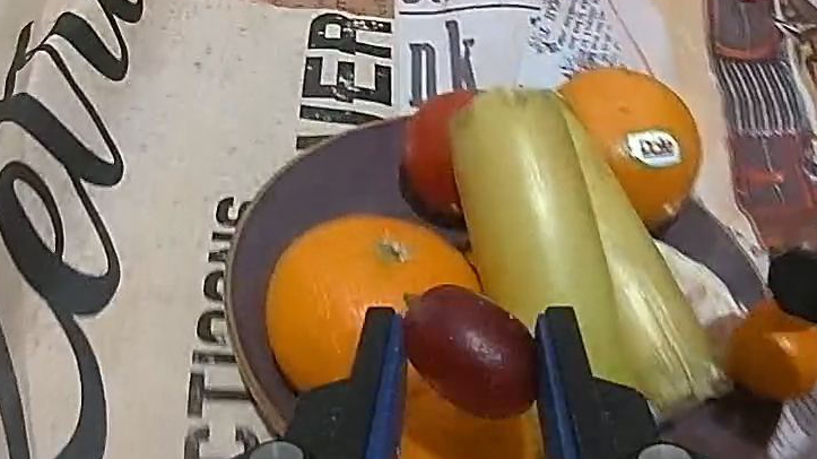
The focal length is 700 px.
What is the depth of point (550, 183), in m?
0.184
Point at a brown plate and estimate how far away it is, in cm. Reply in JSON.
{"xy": [294, 205], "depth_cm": 24.1}
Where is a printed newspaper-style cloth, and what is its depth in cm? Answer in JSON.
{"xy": [23, 126], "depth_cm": 21.8}
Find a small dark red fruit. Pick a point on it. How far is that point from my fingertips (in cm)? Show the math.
Where the fingertips would meet: pixel (474, 333), depth: about 13.1 cm
Small dark red fruit: pixel (471, 365), depth: about 10.9 cm
Ahead = object depth - fingertip depth = 10.9 - 13.1 = -2.2 cm
Right of the fingertips: about 0.0 cm
Down from the fingertips: about 0.0 cm
Straight-line distance = sqrt(ahead^2 + right^2 + down^2) = sqrt((-2.2)^2 + 0.0^2 + 0.0^2) = 2.2 cm
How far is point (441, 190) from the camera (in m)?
0.253
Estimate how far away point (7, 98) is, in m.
0.229
